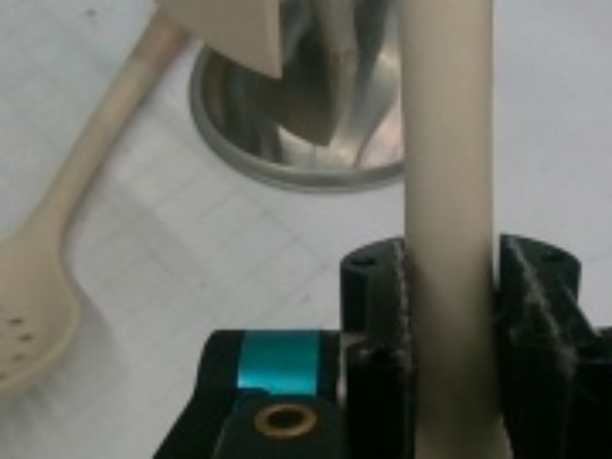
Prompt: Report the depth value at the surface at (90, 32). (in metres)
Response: 0.414 m

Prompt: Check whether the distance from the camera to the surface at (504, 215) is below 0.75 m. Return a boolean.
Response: true

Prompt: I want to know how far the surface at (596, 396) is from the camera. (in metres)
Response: 0.073 m

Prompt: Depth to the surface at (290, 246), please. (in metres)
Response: 0.315 m

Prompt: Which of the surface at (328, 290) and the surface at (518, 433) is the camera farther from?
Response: the surface at (328, 290)

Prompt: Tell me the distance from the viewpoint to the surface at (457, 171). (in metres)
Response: 0.099 m

